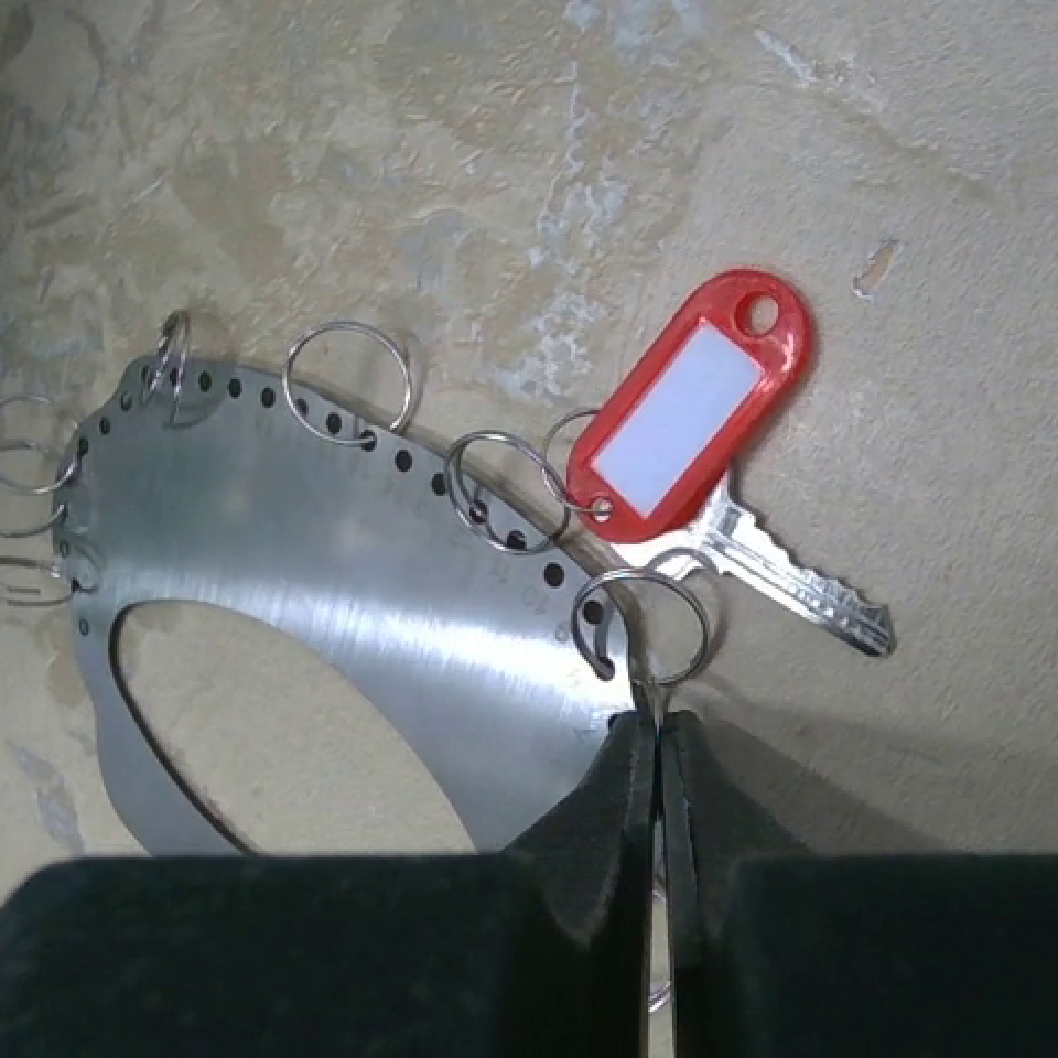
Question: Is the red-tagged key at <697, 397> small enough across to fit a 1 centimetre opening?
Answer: no

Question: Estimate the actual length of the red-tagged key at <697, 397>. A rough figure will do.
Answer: Approximately 5 centimetres.

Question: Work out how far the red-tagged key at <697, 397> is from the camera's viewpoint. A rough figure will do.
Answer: Approximately 15 centimetres.

